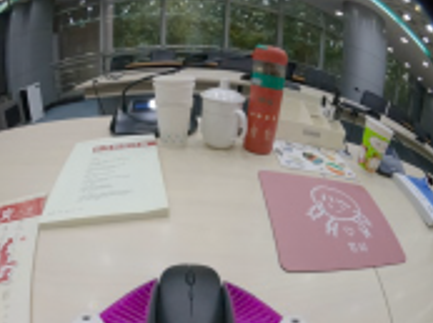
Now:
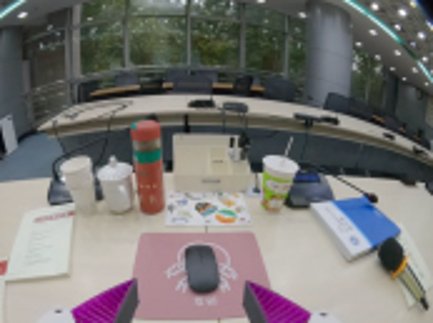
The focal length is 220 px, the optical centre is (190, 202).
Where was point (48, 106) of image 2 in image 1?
[77, 78]
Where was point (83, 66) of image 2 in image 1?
[115, 42]
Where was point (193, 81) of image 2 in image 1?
[236, 62]
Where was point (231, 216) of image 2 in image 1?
[339, 169]
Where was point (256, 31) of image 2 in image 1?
[290, 24]
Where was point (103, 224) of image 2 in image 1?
[201, 158]
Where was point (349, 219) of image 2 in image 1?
[421, 192]
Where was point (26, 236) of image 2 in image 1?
[81, 166]
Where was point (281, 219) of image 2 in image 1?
[376, 181]
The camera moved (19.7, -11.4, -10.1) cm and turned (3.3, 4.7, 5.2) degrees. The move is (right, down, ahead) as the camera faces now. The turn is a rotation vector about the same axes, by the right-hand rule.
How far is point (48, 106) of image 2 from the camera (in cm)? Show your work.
Match in image 1: (77, 78)
Lens distortion: too large to triangulate
Depth: about 410.3 cm
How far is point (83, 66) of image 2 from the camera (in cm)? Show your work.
Match in image 1: (115, 42)
Lens distortion: too large to triangulate
Depth: about 392.3 cm
